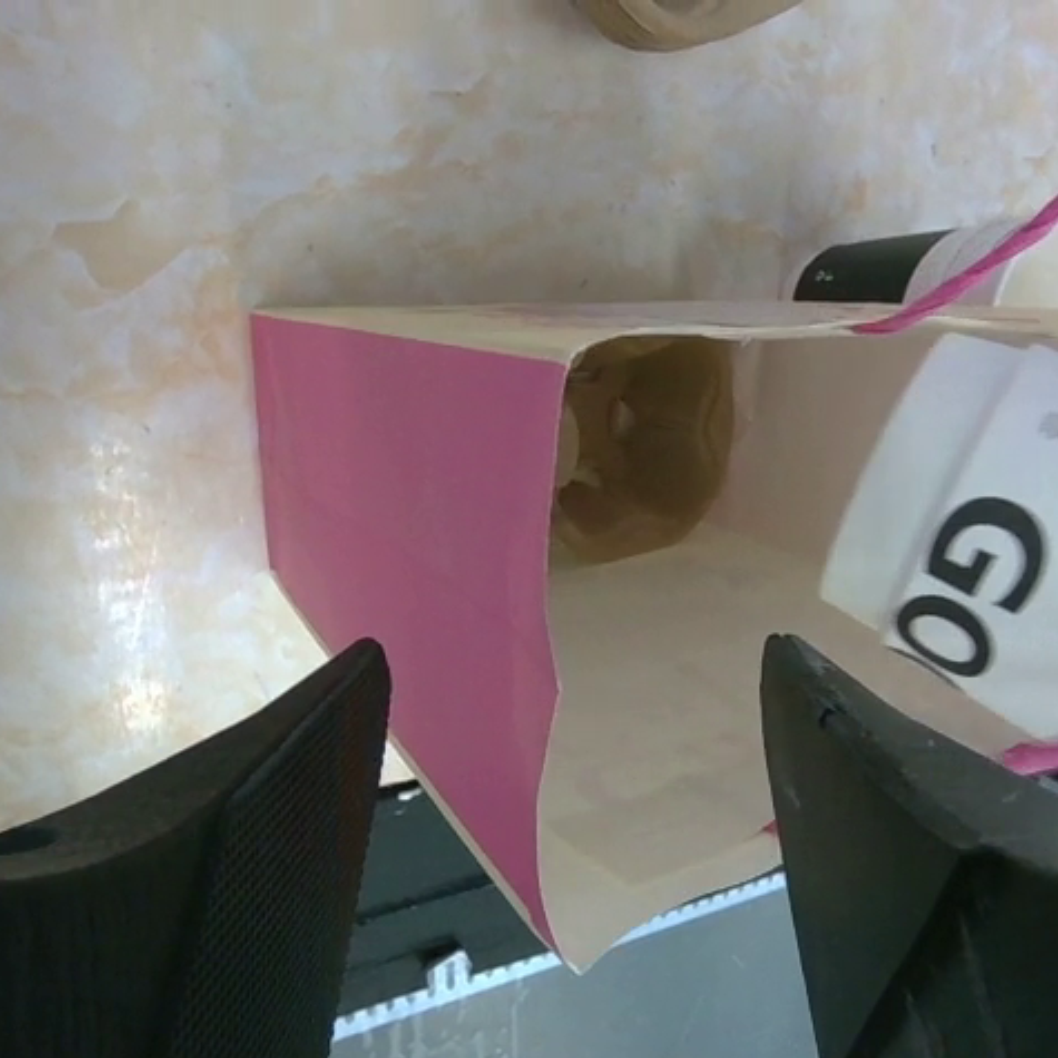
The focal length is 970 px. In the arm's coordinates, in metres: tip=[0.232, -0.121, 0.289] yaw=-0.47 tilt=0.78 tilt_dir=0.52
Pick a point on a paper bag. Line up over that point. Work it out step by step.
Paper bag: pixel (399, 546)
Going straight down, the gripper lands at: (492, 603)
Offset right in the image ≈ -0.002 m
Offset up in the image ≈ -0.001 m
Image right, in the arm's axes = (cos(yaw), sin(yaw)) = (cos(-0.47), sin(-0.47)) = (0.892, -0.453)
Image up, in the arm's axes = (-sin(yaw), cos(yaw)) = (0.453, 0.892)
Move = offset right × image right + offset up × image up = -0.002 × (0.892, -0.453) + (-0.001) × (0.453, 0.892) = (-0.002, 0.000) m
Target = tip + move = (0.232, -0.121) + (-0.002, 0.000) = (0.230, -0.121) m
Distance to move = √((-0.002)² + 0.000²) = 0.002 m
Lined up before moving (within 0.02 m)? 0.002 < 0.02, so yes
